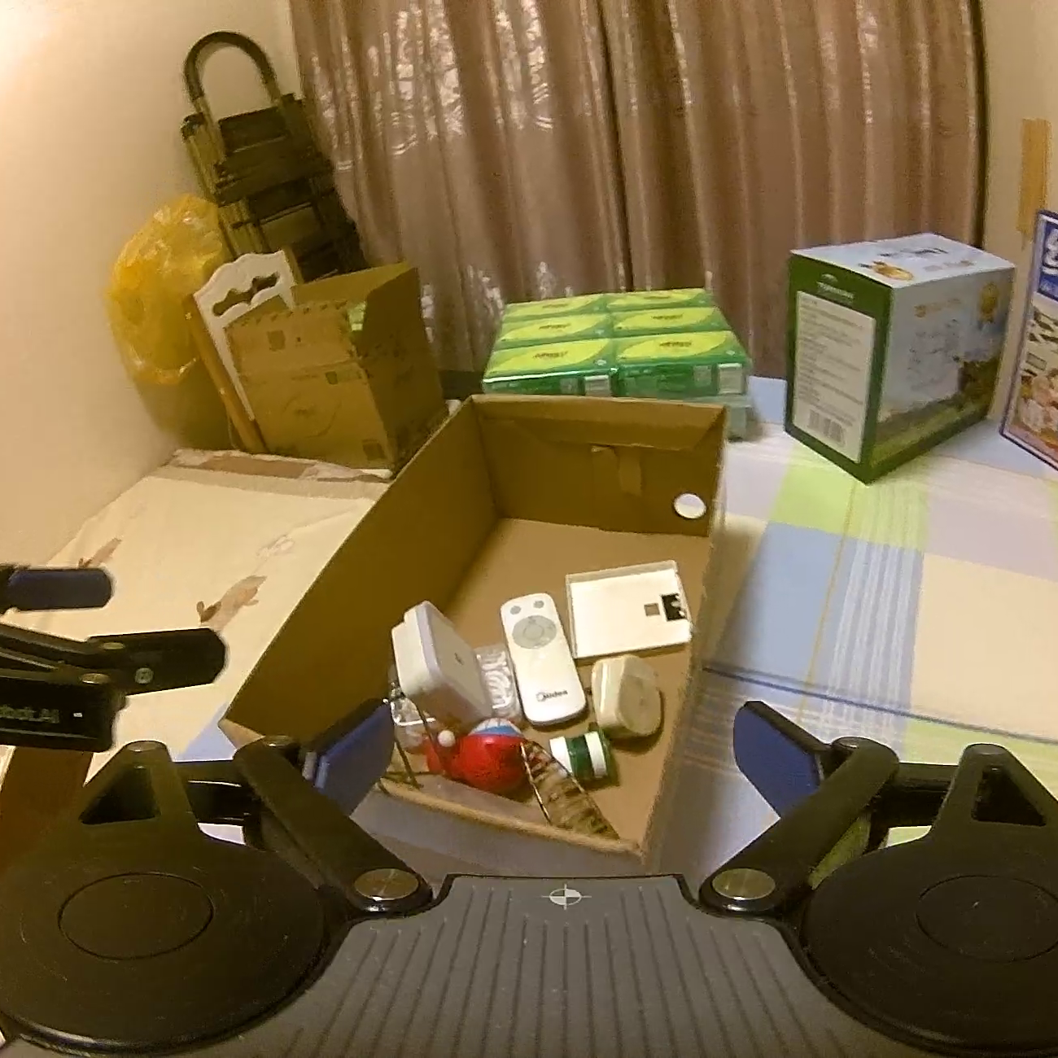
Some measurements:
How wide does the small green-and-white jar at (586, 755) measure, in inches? Maybe 1.2in.
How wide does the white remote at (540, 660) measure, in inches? Maybe 1.6in.
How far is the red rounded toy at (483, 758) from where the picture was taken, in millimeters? Roughly 334mm.
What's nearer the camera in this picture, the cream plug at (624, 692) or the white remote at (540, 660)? The cream plug sits closer.
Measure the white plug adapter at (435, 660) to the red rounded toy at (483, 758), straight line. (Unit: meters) Best guess: 0.063m.
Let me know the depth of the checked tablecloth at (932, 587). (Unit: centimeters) Maybe 43.5cm.
